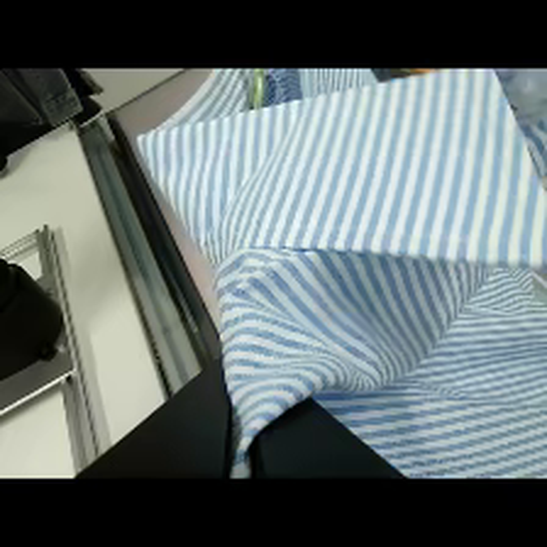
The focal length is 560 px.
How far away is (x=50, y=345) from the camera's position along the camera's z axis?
64.4 cm

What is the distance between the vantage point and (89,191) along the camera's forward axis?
871mm

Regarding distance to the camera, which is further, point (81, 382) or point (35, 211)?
point (35, 211)

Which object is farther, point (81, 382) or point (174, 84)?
point (174, 84)

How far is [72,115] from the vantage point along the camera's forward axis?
1049 millimetres

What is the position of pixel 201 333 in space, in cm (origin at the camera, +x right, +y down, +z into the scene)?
(-3.7, 3.1, 58.5)

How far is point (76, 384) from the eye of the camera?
61.0 cm

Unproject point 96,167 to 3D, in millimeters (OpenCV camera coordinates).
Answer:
(-230, -224, 916)

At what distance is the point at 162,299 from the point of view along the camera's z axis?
0.645m

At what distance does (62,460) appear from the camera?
55.2 centimetres

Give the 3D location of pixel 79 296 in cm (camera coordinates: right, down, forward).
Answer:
(-19.9, -0.9, 70.5)

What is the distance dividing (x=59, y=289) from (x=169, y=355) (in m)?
0.218

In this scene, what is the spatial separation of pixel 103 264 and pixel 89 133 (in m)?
0.392

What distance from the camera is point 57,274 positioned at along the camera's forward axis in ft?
2.433

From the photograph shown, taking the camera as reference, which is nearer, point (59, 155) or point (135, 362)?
point (135, 362)

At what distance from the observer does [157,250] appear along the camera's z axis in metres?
0.708

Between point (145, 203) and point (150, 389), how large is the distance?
324 mm

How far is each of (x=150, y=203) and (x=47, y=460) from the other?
37.7 cm

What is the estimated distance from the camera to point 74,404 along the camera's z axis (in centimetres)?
59.2

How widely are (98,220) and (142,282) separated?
0.178 m

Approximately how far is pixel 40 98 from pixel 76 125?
7.6 centimetres
